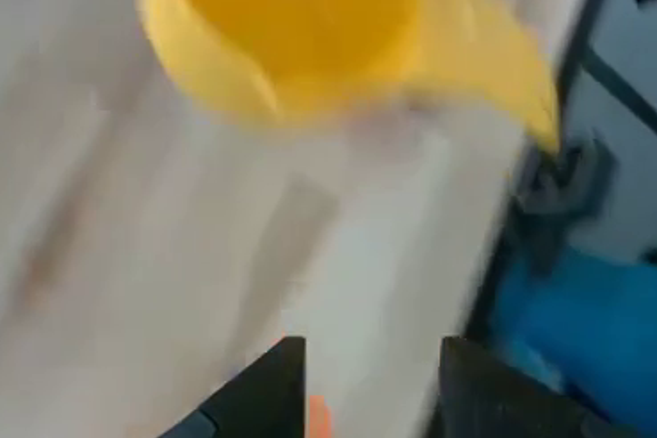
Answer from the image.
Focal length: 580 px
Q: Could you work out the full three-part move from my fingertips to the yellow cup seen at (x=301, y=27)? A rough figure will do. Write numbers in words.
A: left sixteen millimetres, then up sixty-one millimetres, then forward forty-two millimetres
